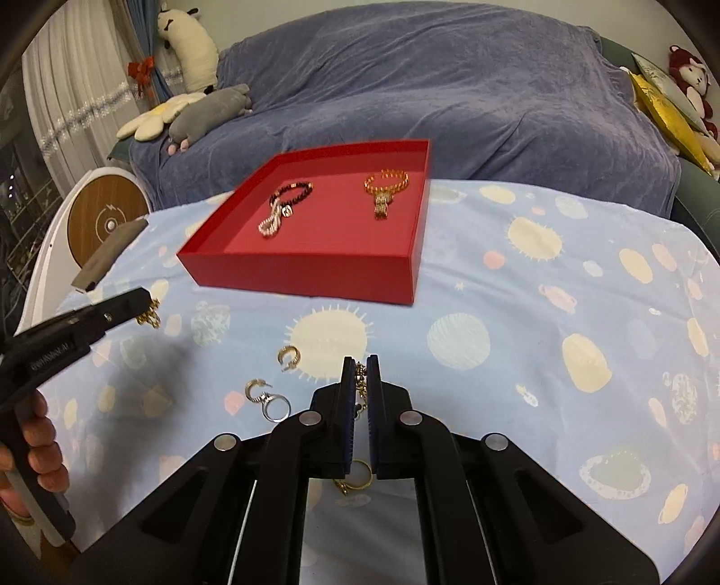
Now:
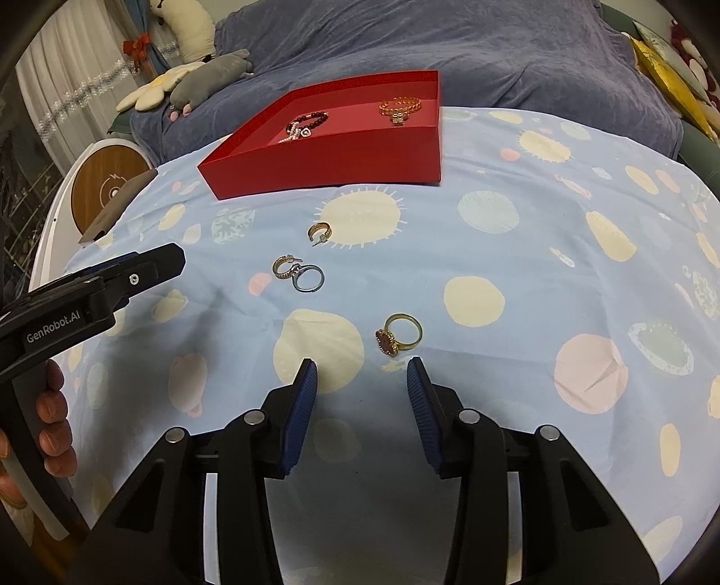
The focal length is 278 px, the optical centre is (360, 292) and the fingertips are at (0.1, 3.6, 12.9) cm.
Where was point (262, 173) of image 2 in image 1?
[238, 273]
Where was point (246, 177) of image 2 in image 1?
[223, 273]
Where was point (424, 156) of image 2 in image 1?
[395, 283]
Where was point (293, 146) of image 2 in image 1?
[267, 258]
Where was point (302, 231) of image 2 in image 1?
[272, 352]
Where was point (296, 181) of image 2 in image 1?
[271, 286]
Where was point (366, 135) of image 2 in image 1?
[338, 259]
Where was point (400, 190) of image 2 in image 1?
[371, 312]
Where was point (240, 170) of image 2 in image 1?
[217, 266]
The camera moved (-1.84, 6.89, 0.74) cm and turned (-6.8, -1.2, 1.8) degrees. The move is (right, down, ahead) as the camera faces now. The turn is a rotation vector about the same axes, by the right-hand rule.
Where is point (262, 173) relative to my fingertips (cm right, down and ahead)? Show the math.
Match in image 1: (238, 273)
Lens distortion: too large to triangulate
Depth by eye ~ 22.8 cm
Right of the camera ~ -9.1 cm
Down from the camera ~ -11.0 cm
Offset = (right, down, depth) - fingertips = (-9.1, -11.0, 22.8) - (0.1, 3.6, 12.9) = (-9.2, -14.6, 9.9) cm
Between the fingers? no
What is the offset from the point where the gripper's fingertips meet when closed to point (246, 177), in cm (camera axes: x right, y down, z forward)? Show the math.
Match in image 1: (223, 273)
Lens distortion: too large to triangulate
Depth by eye ~ 23.5 cm
Right of the camera ~ -11.0 cm
Down from the camera ~ -11.1 cm
Offset = (right, down, depth) - fingertips = (-11.0, -11.1, 23.5) - (0.1, 3.6, 12.9) = (-11.1, -14.7, 10.6) cm
Between the fingers? no
